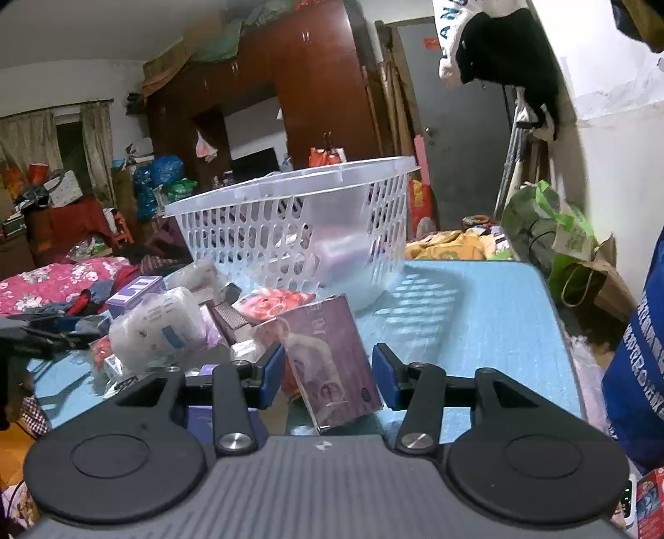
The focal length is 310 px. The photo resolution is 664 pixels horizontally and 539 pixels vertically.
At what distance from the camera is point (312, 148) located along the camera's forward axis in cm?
243.3

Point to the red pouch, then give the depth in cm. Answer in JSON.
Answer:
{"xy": [274, 303], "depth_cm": 26.8}

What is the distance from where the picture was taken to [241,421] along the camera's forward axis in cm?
6.5

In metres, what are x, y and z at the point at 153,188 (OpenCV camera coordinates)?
(-1.929, -0.970, 2.908)

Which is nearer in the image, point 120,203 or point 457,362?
point 457,362

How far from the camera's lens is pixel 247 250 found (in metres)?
0.30

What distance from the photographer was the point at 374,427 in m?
0.15

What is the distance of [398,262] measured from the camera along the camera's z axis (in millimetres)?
342

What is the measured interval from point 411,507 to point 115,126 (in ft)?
14.62

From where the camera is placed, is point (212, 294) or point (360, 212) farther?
point (212, 294)

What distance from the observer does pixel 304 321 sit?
138 mm

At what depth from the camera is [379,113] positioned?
88.15 inches

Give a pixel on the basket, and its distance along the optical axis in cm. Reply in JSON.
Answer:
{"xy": [291, 232], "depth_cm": 26.5}

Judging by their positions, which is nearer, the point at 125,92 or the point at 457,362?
the point at 457,362

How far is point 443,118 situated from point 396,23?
1077mm

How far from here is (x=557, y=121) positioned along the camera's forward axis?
875 millimetres

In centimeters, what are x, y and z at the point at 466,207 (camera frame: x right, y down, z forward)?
(116.6, -59.1, 241.6)

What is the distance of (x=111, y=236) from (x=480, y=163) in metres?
3.74

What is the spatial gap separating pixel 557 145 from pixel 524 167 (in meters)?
0.41

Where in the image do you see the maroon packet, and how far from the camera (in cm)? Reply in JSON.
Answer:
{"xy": [332, 361], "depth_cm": 13.2}
